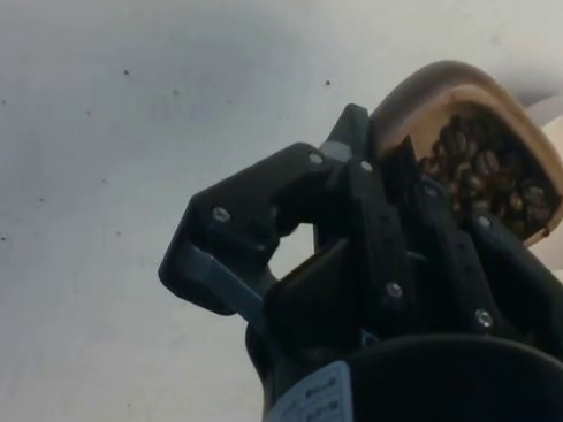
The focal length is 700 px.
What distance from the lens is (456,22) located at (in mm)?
411

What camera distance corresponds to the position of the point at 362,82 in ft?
1.37

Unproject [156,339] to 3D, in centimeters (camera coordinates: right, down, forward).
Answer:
(-8.8, 9.0, 48.6)

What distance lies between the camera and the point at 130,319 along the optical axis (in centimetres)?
47.3

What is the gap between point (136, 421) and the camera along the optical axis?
522 millimetres

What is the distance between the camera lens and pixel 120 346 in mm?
483

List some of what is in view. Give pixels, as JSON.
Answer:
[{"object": "cup", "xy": [447, 101]}]

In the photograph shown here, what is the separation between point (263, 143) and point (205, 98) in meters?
0.04

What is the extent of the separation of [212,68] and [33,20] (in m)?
0.09

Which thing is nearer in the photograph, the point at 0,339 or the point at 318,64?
the point at 318,64

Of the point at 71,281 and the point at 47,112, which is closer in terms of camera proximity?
the point at 47,112

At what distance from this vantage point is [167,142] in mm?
411

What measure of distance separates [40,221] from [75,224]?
0.02 m

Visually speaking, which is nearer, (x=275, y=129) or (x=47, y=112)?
(x=47, y=112)

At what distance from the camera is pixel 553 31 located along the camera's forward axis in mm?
427

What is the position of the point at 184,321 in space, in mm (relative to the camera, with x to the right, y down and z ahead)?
(-67, 77, 483)

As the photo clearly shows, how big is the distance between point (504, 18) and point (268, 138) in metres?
0.15

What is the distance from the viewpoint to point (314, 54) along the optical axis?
0.40 metres
